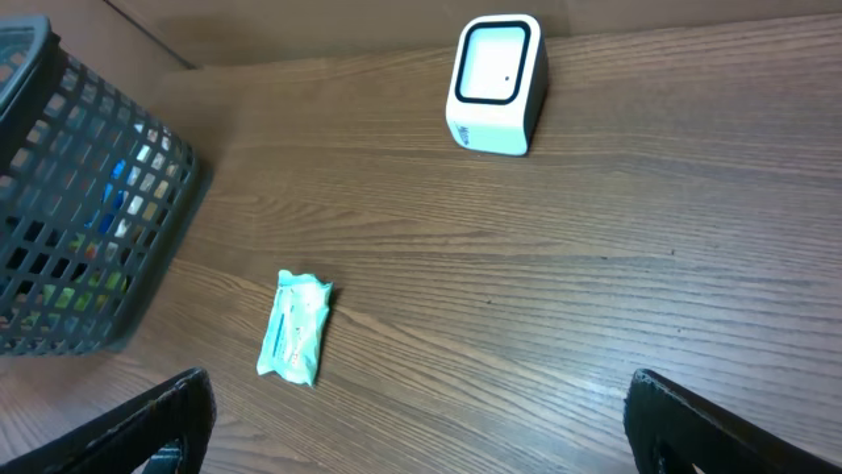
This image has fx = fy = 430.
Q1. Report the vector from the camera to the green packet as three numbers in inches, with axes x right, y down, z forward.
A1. (-5.7, 5.2, 19.2)

